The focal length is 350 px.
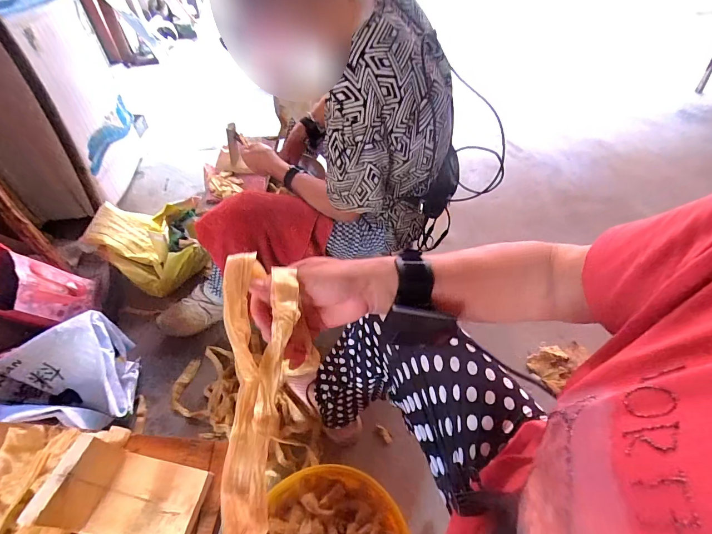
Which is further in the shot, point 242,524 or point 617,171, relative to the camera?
point 617,171

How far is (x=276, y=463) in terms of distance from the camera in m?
0.77

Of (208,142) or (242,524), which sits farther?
(208,142)

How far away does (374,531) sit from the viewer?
522mm

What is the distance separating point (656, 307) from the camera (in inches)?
8.72

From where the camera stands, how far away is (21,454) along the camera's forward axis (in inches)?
15.28

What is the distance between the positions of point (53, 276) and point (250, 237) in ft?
1.88

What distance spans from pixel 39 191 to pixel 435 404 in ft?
4.59

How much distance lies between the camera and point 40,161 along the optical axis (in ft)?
3.56

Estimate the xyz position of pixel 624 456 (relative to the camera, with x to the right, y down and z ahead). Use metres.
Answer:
(0.138, 0.098, 0.179)

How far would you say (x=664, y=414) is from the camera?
17.2 cm

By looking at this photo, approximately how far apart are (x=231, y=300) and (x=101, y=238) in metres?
0.97

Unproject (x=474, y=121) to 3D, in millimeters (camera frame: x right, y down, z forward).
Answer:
(527, -646, 1547)

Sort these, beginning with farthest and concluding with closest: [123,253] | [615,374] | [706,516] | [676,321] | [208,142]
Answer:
1. [208,142]
2. [123,253]
3. [615,374]
4. [676,321]
5. [706,516]

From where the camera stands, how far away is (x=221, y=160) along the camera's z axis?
106.1cm

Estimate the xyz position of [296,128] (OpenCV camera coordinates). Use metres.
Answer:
(-0.172, -0.398, 1.002)

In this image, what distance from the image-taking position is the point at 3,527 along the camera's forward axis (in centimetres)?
34.0

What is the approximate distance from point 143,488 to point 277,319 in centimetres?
26.0

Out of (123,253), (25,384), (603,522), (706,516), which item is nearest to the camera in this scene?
(706,516)

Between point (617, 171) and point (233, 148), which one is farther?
point (617, 171)

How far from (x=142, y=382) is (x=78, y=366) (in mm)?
158

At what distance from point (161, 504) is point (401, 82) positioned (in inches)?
26.76

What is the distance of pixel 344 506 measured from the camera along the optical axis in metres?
0.56
